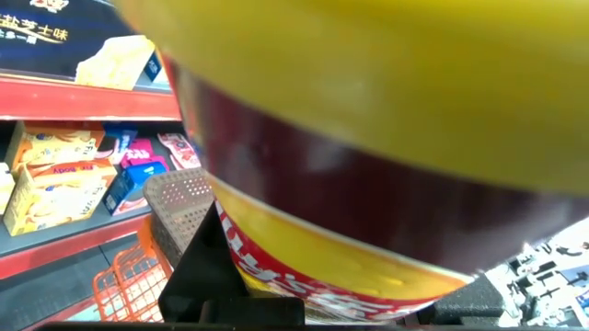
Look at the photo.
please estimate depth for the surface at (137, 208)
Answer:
around 75.1 cm
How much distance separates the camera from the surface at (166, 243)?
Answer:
around 39.6 cm
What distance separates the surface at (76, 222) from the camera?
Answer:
around 63.4 cm
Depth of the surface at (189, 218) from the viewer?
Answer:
around 49.1 cm
